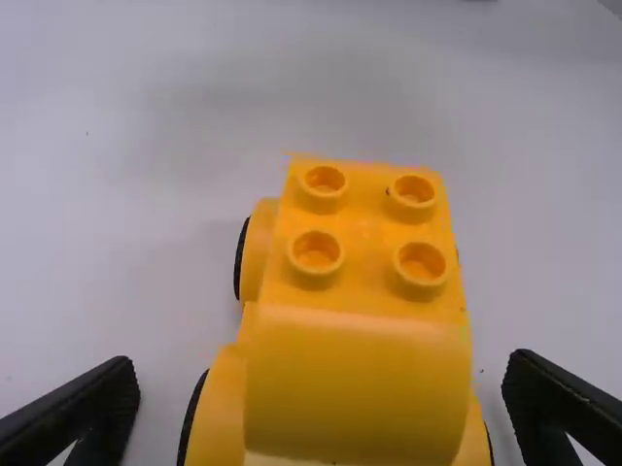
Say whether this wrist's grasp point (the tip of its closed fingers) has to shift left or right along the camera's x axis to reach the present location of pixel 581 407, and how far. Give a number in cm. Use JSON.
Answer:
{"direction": "right", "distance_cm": 4.7}

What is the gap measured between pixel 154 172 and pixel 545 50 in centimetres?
28.3

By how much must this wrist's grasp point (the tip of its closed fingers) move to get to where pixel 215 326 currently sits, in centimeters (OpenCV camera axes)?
(-3.2, -0.7, 2.1)

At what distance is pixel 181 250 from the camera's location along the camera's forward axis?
0.437 feet

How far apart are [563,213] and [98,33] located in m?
0.281

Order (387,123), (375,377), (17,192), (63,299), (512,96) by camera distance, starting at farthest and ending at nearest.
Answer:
(512,96)
(387,123)
(17,192)
(63,299)
(375,377)

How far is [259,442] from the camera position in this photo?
0.198ft

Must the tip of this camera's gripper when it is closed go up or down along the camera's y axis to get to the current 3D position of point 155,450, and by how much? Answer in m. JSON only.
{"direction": "down", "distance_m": 0.019}

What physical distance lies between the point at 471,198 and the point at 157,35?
21.8cm

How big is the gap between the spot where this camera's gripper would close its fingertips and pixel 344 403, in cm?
3.8

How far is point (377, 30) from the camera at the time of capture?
273 mm

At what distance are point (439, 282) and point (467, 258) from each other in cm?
8.6

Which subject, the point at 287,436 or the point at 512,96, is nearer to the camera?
the point at 287,436

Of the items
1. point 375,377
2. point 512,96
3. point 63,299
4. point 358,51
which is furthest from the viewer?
point 358,51

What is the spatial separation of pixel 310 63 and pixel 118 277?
173 millimetres

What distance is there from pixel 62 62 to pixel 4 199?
0.364 ft

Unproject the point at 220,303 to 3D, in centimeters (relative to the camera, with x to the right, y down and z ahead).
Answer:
(-3.2, 2.1, 12.1)

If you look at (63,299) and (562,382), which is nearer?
(562,382)

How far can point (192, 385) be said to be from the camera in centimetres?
10.4

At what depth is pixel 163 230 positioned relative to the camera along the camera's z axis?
139 millimetres

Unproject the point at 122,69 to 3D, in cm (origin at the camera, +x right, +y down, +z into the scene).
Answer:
(-11.0, -9.4, 21.1)

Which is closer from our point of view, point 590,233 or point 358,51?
point 590,233

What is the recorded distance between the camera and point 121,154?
0.537 feet

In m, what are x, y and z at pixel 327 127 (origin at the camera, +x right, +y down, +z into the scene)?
(0.004, -0.054, 0.189)

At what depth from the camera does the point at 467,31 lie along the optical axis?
0.285 meters

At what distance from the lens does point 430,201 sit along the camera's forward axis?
0.075 metres

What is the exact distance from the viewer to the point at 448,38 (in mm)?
275
